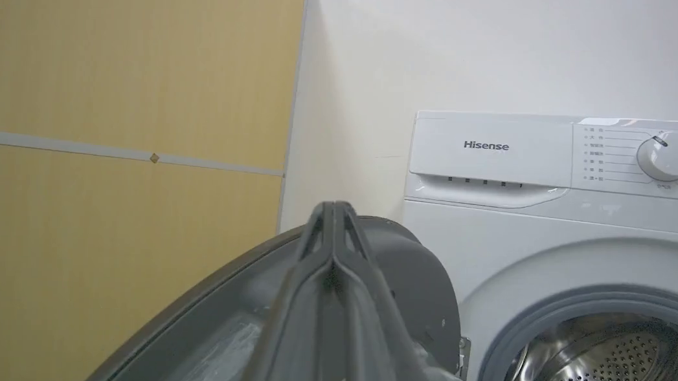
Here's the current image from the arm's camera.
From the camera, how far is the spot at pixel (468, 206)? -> 42.6 cm
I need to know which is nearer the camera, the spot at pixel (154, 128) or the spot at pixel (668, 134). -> The spot at pixel (668, 134)
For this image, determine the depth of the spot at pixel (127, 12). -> 58.4 cm
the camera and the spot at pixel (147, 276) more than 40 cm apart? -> Yes
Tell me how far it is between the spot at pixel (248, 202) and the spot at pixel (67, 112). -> 51.9 cm
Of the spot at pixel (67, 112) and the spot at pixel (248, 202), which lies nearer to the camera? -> The spot at pixel (67, 112)
